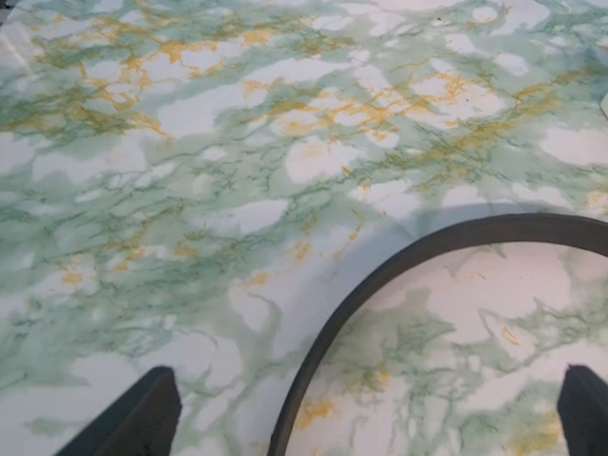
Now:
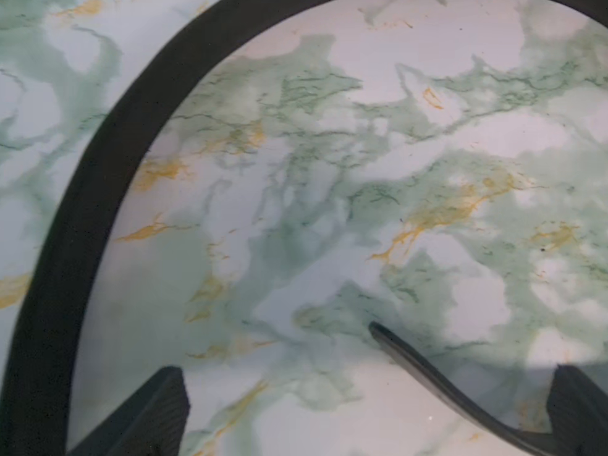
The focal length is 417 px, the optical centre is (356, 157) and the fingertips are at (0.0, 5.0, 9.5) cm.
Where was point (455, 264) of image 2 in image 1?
out of view
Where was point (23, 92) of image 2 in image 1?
[216, 349]
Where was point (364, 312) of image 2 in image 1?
out of view
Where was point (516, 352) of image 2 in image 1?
out of view
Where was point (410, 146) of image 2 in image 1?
[499, 379]
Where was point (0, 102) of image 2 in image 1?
[201, 357]
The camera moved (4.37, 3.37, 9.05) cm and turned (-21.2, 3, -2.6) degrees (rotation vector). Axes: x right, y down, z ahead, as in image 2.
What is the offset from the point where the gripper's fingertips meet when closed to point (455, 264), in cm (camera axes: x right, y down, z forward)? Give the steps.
Match in image 1: out of view, so can't triangulate
Depth by eye ≈ 18.2 cm
Right of the camera ≈ 4.3 cm
Down from the camera ≈ 4.4 cm
Offset = (right, down, depth) − fingertips = (4.3, 4.4, 18.2) − (0.0, 5.0, 9.5) = (4.3, -0.6, 8.7) cm
Between the fingers? no
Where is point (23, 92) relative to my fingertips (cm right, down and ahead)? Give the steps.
Match in image 1: (216, 349)
Lens distortion: small
Without the rotation = (216, 349) rotated by (21.2, -3, 2.6) degrees = (200, 178)
Shift in x = 200 − 23 = 177 px
Pixels from centre = 200 − 356 = -156 px
Depth = (focal length × move right − pixels from centre × move ahead) ÷ shift = (417 × 4.37 − (-156) × 9.05) ÷ 177 = (1822.29 − (-1411.8)) ÷ 177 = 3234.09 ÷ 177 = 18.3 cm
Right of the camera ≈ -14.7 cm
Down from the camera ≈ -2.6 cm
Offset = (right, down, depth) − fingertips = (-14.7, -2.6, 18.3) − (0.0, 5.0, 9.5) = (-14.7, -7.6, 8.8) cm
Between the fingers? no
